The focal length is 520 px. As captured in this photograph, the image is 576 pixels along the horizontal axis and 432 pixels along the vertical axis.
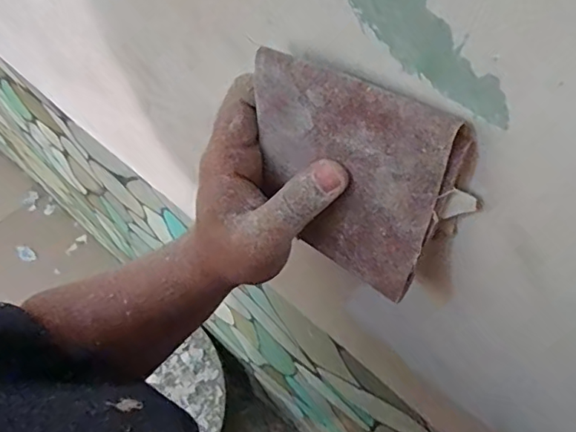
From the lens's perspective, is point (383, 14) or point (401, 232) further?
point (401, 232)

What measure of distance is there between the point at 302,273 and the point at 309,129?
36.1 centimetres

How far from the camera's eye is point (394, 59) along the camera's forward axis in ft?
0.693

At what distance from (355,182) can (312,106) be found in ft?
0.153

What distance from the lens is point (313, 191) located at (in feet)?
0.864

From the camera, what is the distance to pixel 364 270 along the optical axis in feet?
0.963

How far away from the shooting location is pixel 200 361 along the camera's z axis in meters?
1.208

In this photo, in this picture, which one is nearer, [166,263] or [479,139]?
[479,139]

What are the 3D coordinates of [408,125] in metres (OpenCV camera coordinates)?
(0.049, -0.037, 0.214)

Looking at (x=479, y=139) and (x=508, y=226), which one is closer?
(x=479, y=139)

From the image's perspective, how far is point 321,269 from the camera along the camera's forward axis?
1.944 ft

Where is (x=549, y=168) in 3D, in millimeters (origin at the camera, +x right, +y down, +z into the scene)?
(98, -18, 196)

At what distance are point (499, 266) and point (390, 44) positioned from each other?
0.426 feet

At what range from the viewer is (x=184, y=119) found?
0.433 m

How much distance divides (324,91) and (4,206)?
1.896 m

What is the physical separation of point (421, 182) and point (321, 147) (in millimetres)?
53

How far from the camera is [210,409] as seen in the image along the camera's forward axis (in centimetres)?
115.3

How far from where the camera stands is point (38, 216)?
1842 millimetres

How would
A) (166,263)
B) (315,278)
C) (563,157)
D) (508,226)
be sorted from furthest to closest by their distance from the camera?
(315,278) → (166,263) → (508,226) → (563,157)

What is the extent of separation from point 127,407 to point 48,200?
1735 millimetres

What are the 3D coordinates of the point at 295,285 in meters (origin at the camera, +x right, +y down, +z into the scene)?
(0.009, 0.080, 0.605)

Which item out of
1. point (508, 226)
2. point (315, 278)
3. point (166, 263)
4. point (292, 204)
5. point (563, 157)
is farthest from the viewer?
point (315, 278)

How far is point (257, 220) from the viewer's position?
0.894ft
